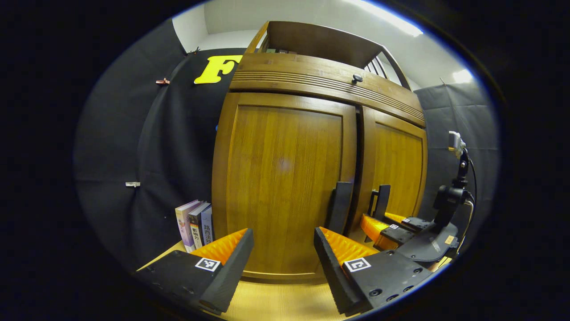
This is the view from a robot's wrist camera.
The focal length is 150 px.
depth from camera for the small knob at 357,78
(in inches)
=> 9.8 inches
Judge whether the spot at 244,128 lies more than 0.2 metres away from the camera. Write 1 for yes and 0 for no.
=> 1
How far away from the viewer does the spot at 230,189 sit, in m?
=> 0.256 metres
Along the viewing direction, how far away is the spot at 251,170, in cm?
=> 26.1 centimetres
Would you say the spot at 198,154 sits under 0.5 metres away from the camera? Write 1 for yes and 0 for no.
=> 0
